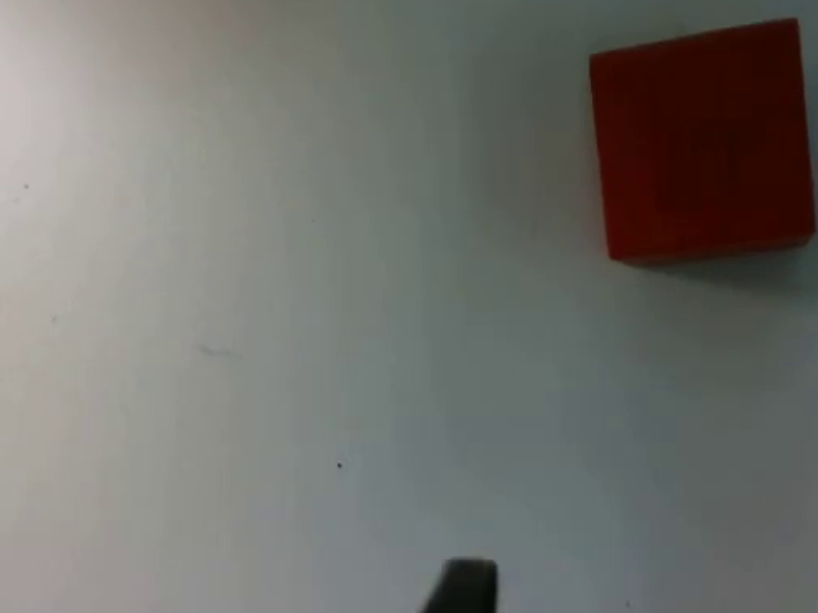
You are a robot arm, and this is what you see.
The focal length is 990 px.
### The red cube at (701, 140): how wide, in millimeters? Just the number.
48

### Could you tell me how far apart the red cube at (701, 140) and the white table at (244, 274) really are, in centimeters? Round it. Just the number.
16

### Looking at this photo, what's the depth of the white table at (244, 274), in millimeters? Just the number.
317

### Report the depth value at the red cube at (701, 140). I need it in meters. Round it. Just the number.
0.23

